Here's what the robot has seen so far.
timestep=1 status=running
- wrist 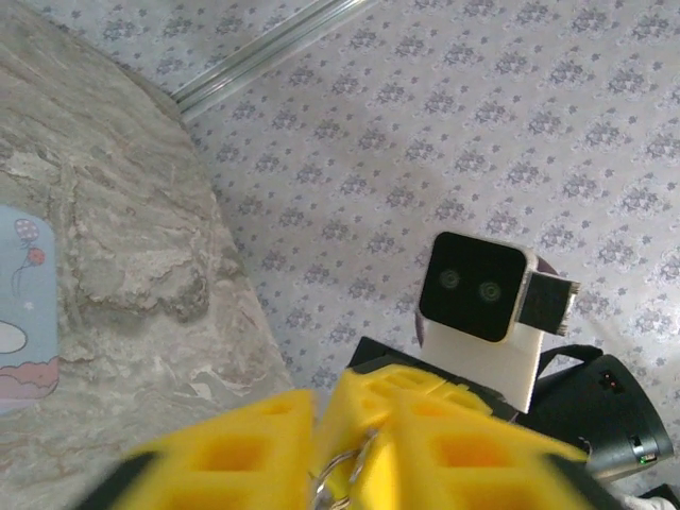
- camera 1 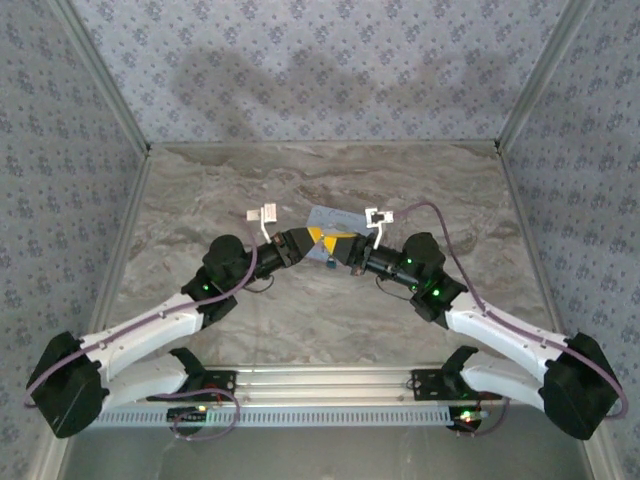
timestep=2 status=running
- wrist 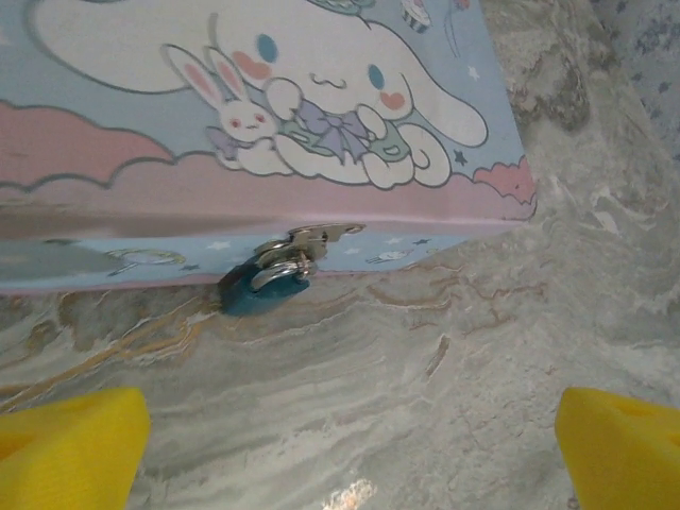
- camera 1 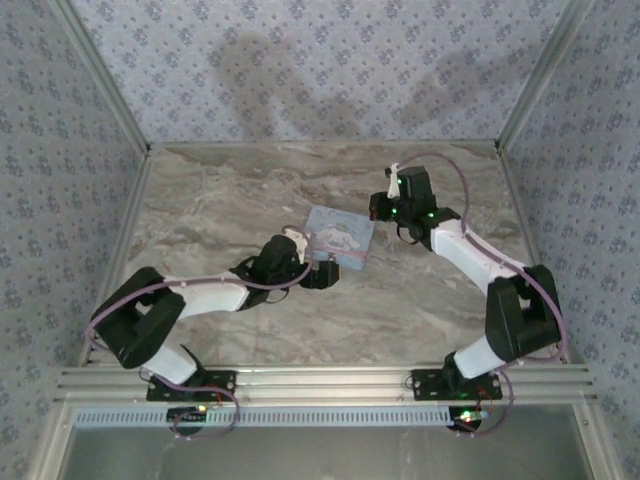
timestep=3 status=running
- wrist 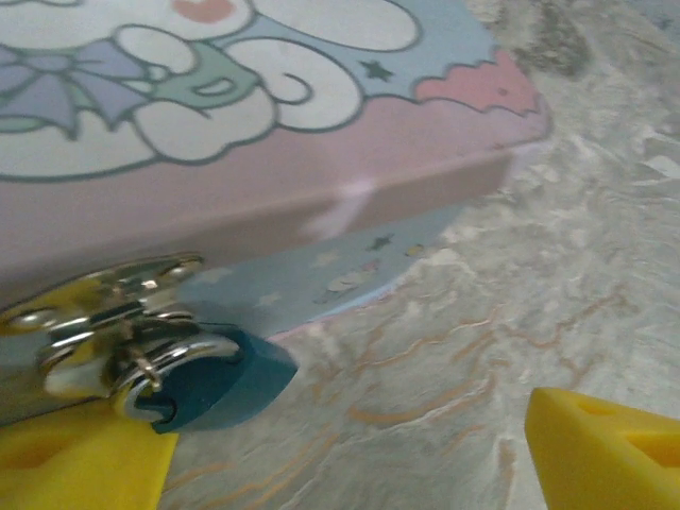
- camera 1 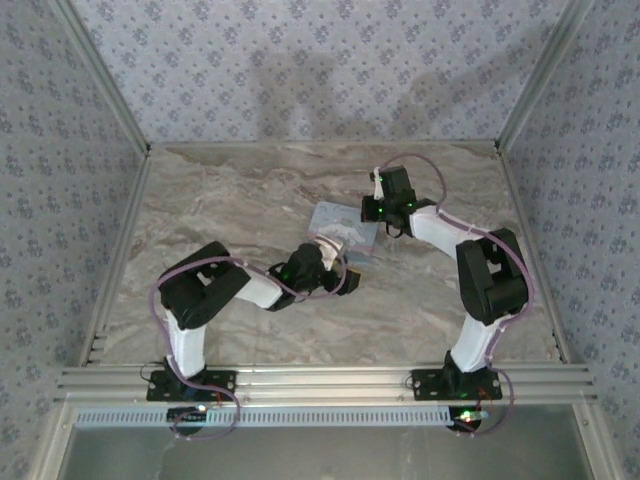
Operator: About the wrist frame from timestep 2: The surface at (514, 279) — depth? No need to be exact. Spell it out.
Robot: twenty-five centimetres
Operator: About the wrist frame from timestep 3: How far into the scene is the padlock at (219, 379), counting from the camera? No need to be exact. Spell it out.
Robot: seven centimetres
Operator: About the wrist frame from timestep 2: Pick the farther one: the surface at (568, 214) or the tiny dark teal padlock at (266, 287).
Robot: the surface at (568, 214)
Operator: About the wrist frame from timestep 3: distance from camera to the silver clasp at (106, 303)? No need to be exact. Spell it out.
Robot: five centimetres
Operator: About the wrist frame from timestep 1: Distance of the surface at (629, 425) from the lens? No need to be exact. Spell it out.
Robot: twenty centimetres
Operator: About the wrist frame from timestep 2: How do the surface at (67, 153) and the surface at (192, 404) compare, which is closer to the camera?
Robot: the surface at (67, 153)
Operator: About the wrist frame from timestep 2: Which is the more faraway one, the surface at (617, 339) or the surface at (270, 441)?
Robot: the surface at (617, 339)
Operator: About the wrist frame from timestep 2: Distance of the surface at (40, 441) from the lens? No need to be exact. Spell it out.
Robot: seven centimetres
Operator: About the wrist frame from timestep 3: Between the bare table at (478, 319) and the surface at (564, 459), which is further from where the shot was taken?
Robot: the bare table at (478, 319)
